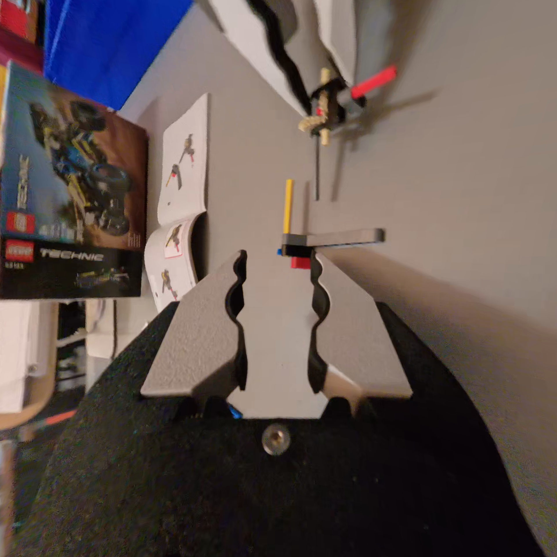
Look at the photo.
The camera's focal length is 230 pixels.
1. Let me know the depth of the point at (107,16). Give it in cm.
30.1
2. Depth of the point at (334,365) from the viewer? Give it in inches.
2.7
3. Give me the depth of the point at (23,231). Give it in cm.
25.3
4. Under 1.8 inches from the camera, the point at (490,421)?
Nope
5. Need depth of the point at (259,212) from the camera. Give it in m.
0.211
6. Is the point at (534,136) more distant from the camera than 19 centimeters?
Nope
